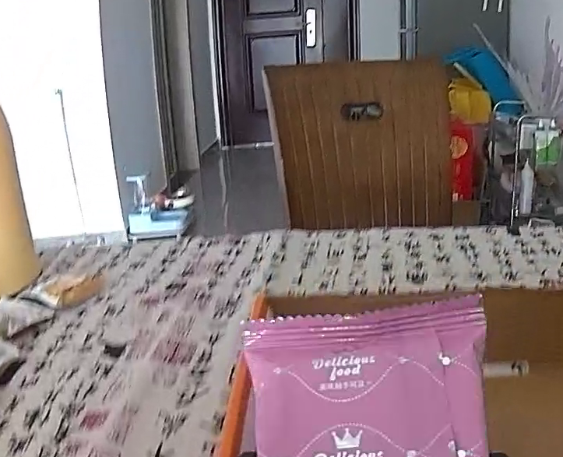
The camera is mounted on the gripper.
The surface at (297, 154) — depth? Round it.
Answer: 46 inches.
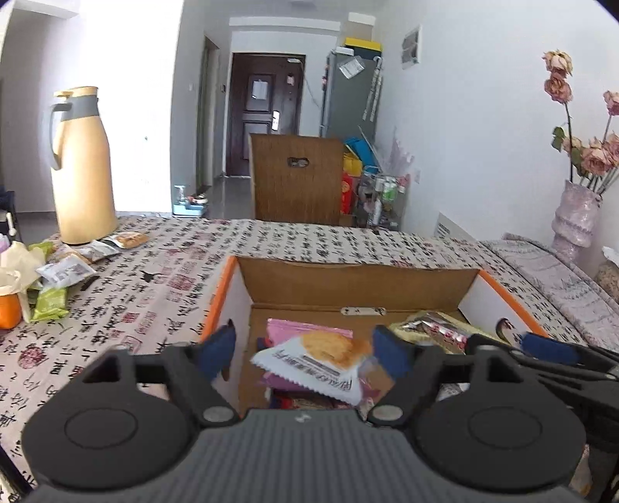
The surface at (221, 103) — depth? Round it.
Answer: 147 inches.
